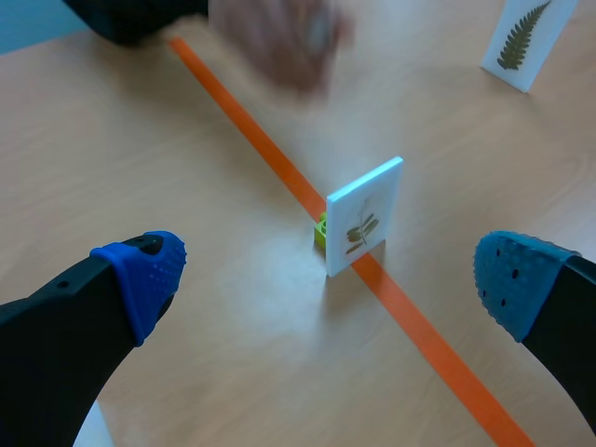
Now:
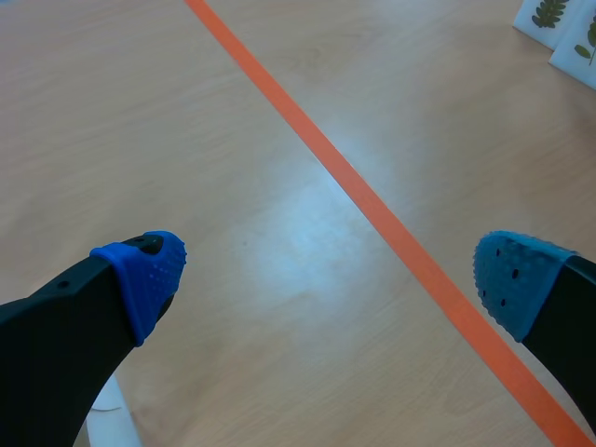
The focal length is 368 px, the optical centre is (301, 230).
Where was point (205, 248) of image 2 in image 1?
[192, 291]
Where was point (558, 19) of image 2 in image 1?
[520, 62]
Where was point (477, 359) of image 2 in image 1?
[450, 395]
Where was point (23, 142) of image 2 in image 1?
[18, 189]
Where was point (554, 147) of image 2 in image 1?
[521, 184]
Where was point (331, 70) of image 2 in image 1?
[311, 113]
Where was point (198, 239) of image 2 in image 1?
[186, 283]
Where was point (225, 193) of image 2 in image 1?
[211, 236]
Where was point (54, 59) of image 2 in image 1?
[48, 107]
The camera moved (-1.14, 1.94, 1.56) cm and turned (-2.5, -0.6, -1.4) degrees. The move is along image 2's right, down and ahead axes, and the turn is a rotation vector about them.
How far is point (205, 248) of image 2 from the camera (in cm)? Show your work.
In image 1: (192, 291)
Lens distortion: small
Corrected for the turn = (192, 291) rotated by (2.5, 0.6, 1.4) degrees = (196, 272)
Shift in y = 272 − 248 = 24 px
Pixels from centre = 272 − 230 = 42 px
Depth = (focal length × move down − pixels from centre × move ahead) ÷ shift = (368 × 1.94 − 42 × 1.56) ÷ 24 = (713.92 − 65.52) ÷ 24 = 648.4 ÷ 24 = 27.0 cm
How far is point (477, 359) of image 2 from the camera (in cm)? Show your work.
In image 1: (450, 395)
Lens distortion: small
Corrected for the turn = (450, 395) rotated by (2.5, 0.6, 1.4) degrees = (448, 380)
Shift in x = 448 − 477 = -29 px
Pixels from centre = 448 − 301 = 147 px
Depth = (focal length × move right − pixels from centre × move ahead) ÷ shift = (368 × (-1.14) − 147 × 1.56) ÷ (-29) = (-419.52 − 229.32) ÷ (-29) = -648.84 ÷ (-29) = 22.4 cm
